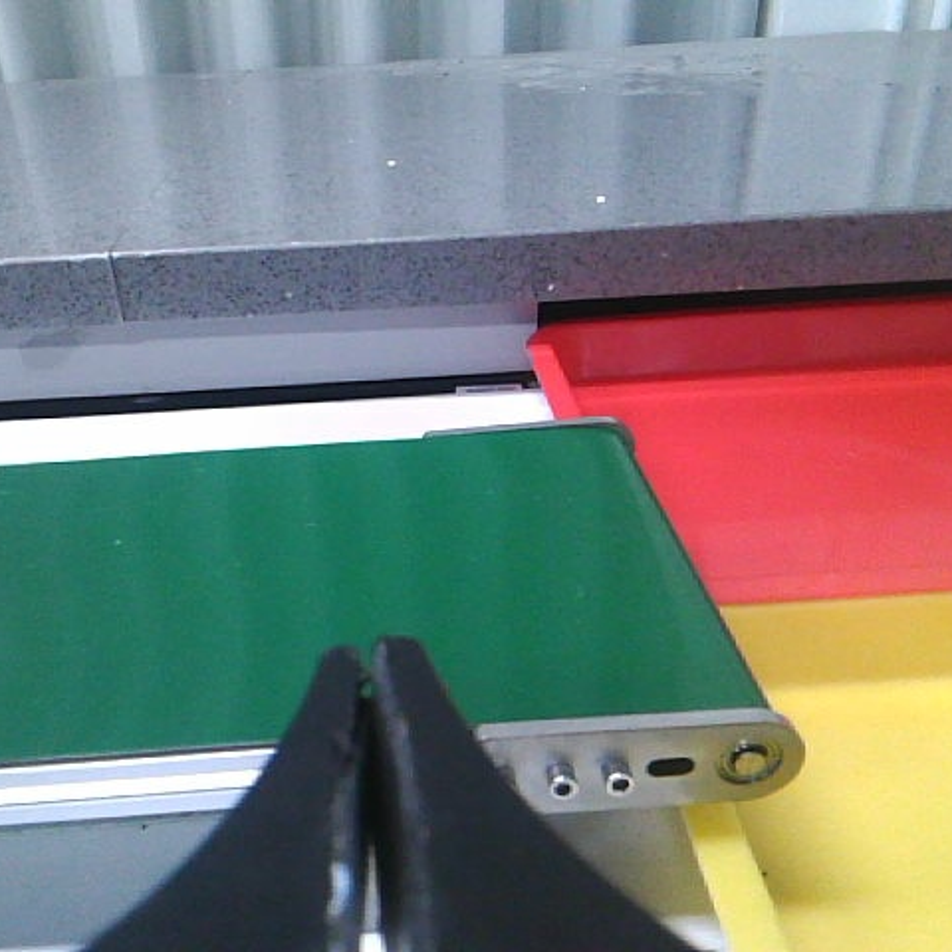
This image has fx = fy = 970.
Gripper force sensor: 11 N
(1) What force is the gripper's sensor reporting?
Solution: The gripper's force sensor is reporting 11 N.
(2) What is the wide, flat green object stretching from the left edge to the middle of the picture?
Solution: A conveyor belt
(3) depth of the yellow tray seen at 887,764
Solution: Estimated at 0.308 m.
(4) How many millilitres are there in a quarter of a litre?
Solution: There are 250 millilitres in a quarter of a litre.
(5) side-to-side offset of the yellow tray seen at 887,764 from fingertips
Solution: About 0.159 m right.
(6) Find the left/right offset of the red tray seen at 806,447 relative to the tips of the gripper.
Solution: Something like 0.209 m right.
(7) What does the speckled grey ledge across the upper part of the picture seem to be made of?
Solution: It seems to be made of polished stone, such as granite.
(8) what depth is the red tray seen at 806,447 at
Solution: Looks like 0.478 m.
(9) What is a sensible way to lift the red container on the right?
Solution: Hold its rim and keep it level
